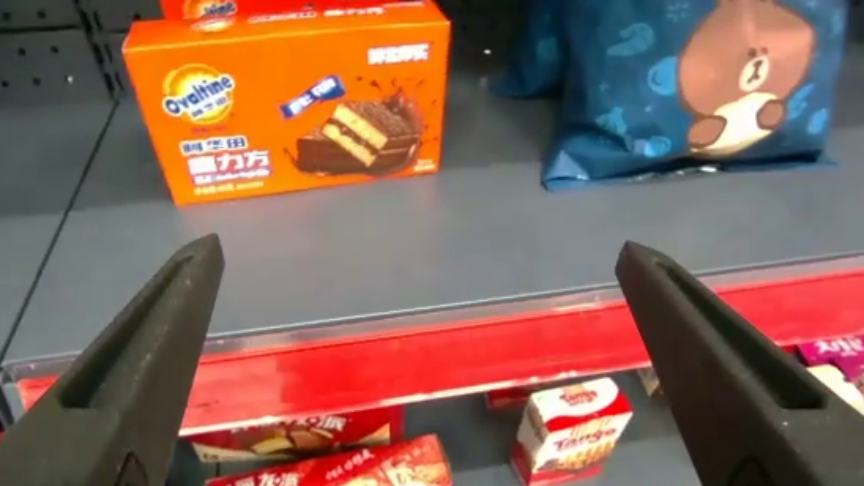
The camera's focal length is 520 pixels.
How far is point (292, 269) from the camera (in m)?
0.289
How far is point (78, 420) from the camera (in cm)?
7.3
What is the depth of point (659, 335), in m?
0.108
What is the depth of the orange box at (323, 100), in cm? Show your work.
Real size ≈ 17.5 cm
Edge pixels: (144, 114), (446, 91)
Apparent size = √((446 − 144)² + (114 − 91)²) = 303 px
Depth = focal length × real size / apparent size = 520 × 17.5 / 303 = 30.0 cm
